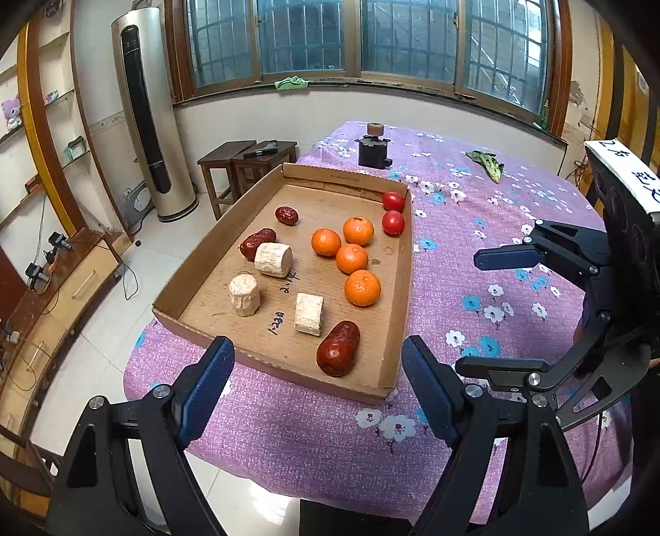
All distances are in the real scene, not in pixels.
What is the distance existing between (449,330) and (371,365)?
3.44 inches

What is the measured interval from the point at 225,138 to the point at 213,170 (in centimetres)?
27.8

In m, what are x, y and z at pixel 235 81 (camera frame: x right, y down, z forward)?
(-0.581, -1.347, 1.375)

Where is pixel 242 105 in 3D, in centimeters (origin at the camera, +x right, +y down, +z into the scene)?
(-50.5, -111.2, 139.8)

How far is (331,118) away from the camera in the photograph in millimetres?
1335

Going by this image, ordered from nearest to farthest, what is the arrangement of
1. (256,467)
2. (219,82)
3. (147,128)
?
(256,467) → (147,128) → (219,82)

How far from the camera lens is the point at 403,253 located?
275 millimetres

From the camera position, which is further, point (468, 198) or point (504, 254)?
point (468, 198)

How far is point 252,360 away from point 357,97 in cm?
149.7

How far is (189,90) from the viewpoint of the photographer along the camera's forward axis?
144.1 cm

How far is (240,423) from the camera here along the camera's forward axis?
161 mm

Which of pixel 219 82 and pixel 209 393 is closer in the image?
pixel 209 393

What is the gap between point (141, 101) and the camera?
107.2 cm

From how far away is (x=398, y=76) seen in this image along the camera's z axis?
112.4 centimetres

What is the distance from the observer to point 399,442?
146mm

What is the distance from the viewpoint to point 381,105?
1.19 metres

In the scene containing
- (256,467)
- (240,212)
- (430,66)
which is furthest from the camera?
(430,66)

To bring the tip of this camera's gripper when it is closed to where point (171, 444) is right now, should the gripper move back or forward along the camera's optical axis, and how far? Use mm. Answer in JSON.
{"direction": "back", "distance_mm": 84}

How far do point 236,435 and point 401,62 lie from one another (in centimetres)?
176.7

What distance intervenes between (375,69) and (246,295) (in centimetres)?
162.9

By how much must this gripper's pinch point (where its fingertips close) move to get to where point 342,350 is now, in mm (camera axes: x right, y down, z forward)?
(18, 23, 47)

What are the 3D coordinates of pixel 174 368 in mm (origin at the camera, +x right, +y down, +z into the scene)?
(-128, 88, 190)

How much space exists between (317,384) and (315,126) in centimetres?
156.8

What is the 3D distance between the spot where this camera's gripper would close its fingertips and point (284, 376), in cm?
6.4

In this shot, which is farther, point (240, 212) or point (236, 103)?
point (236, 103)

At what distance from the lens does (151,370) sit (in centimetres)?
18.7

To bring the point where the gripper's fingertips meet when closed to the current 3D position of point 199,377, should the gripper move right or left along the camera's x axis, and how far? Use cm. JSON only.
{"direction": "left", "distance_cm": 4.2}
